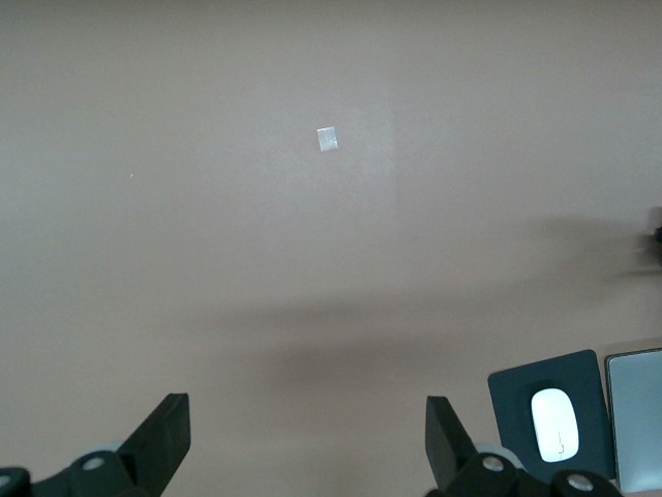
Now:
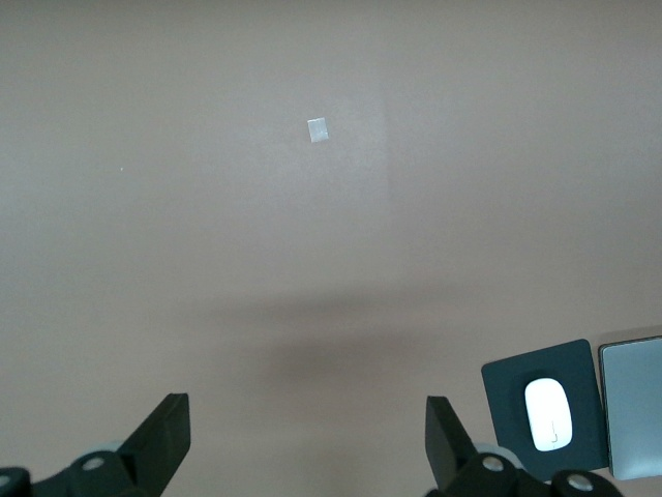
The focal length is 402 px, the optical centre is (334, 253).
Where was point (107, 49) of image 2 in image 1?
[119, 57]
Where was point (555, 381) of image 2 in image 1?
[562, 392]
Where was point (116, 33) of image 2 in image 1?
[129, 42]
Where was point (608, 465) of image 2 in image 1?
[615, 477]
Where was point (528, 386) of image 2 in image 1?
[534, 396]
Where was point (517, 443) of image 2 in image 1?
[523, 453]
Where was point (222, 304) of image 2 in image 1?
[230, 311]
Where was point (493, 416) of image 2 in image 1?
[499, 426]
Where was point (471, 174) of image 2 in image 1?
[478, 184]
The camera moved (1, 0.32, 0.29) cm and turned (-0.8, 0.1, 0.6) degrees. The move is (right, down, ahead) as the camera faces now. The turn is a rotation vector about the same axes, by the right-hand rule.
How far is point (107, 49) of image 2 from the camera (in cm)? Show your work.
Match in image 1: (119, 57)
Lens distortion: small
With the camera's turn undone = (119, 57) rotated by (0.8, -0.1, -0.6) degrees = (115, 52)
Parallax in x = 115 - 107 = 8 px, too small to triangulate
Depth by eye ≈ 53.7 cm
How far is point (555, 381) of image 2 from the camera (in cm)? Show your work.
Match in image 1: (562, 392)
Lens distortion: small
With the camera's turn undone = (562, 392) rotated by (0.8, -0.1, -0.6) degrees = (561, 383)
Parallax in x = 561 - 555 = 6 px, too small to triangulate
Depth by eye ≈ 57.4 cm
